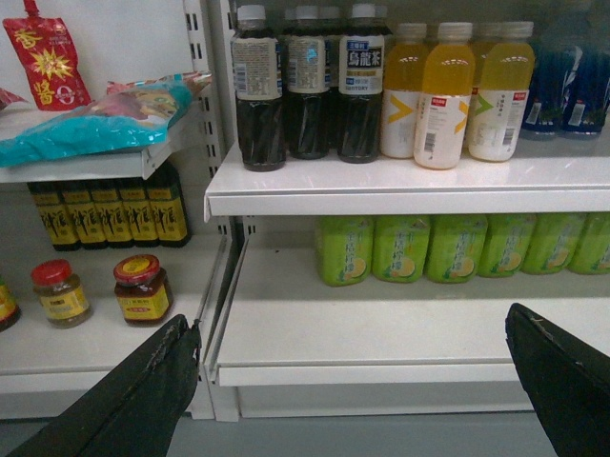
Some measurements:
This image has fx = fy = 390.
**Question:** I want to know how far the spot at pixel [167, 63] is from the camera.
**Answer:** about 29.1 in

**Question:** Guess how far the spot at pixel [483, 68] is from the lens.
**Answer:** about 21.1 in

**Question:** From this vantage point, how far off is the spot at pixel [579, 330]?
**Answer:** about 25.0 in

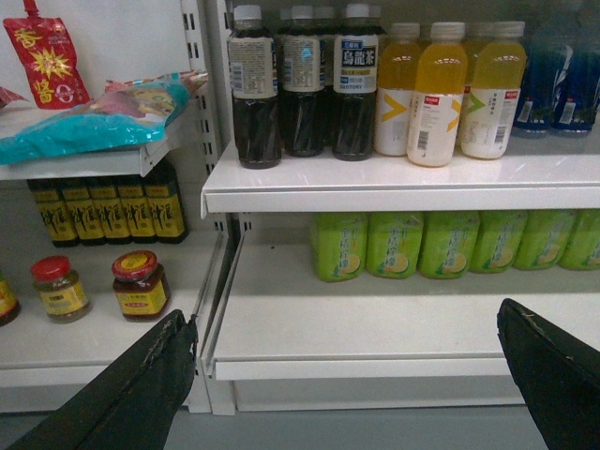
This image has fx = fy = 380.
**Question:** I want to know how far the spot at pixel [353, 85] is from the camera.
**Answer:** about 20.8 in

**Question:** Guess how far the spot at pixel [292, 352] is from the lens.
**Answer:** about 23.8 in

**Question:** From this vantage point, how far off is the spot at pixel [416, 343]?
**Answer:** about 24.0 in

